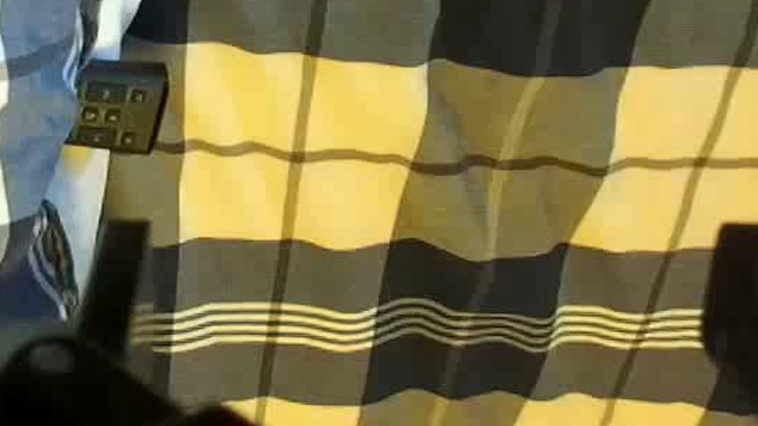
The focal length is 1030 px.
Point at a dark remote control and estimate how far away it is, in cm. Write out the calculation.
Pixel: (124, 89)
Opposite edges: (112, 149), (125, 63)
Apparent size = sqrt((125 - 112)^2 + (149 - 63)^2) = 87 px
True size ≈ 4.8 cm
Depth = focal length * true size / apparent size = 1030 * 4.8 / 87 = 56.8 cm
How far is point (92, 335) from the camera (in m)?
0.12
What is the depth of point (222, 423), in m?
0.10
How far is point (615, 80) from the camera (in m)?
0.67
